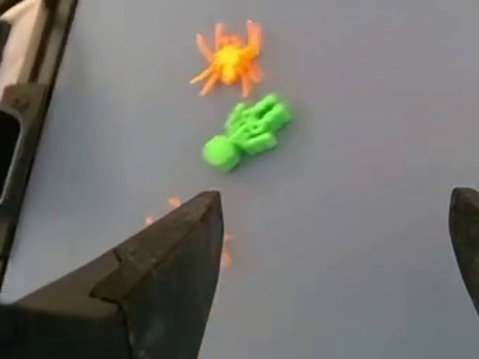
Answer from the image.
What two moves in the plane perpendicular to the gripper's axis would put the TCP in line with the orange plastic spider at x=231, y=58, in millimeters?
Left: 35 mm; up: 20 mm
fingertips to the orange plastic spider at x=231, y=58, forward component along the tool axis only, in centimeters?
9.0 cm
